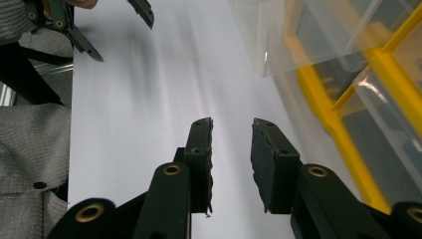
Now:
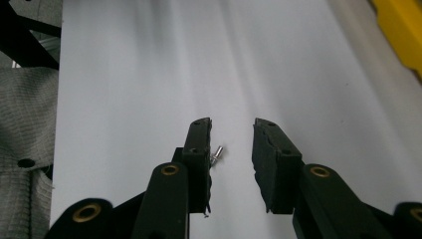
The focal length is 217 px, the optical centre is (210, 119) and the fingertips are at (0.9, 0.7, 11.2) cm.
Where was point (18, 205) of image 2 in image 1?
[35, 219]
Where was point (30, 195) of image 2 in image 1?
[42, 211]
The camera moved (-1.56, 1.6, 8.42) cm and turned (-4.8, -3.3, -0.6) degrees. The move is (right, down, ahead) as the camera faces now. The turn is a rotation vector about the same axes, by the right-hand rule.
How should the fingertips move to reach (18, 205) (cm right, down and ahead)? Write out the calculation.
In image 1: (35, 219)
Lens distortion: small
Corrected for the turn = (35, 219) rotated by (4.8, 3.3, 0.6) degrees = (59, 192)
Shift in x = 59 - 18 = 41 px
Pixels from centre = 59 - 210 = -151 px
Depth = (focal length * move right - pixels from centre * move ahead) / shift = (217 * (-1.56) - (-151) * 8.42) / 41 = (-338.52 - (-1271.42)) / 41 = 932.9 / 41 = 22.8 cm
Right of the camera: about -20.4 cm
Down from the camera: about 9.1 cm
From the fingertips = (right, down, depth) - fingertips = (-20.4, 9.1, 22.8) - (0.9, 0.7, 11.2) = (-21.3, 8.4, 11.6) cm
Between the fingers? no
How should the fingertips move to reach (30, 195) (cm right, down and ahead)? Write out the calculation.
In image 1: (42, 211)
Lens distortion: small
Corrected for the turn = (42, 211) rotated by (4.8, 3.3, 0.6) degrees = (65, 185)
Shift in x = 65 - 30 = 35 px
Pixels from centre = 65 - 210 = -145 px
Depth = (focal length * move right - pixels from centre * move ahead) / shift = (217 * (-1.56) - (-145) * 8.42) / 35 = (-338.52 - (-1220.9)) / 35 = 882.38 / 35 = 25.2 cm
Right of the camera: about -21.2 cm
Down from the camera: about 8.9 cm
From the fingertips = (right, down, depth) - fingertips = (-21.2, 8.9, 25.2) - (0.9, 0.7, 11.2) = (-22.1, 8.2, 14.0) cm
Between the fingers? no
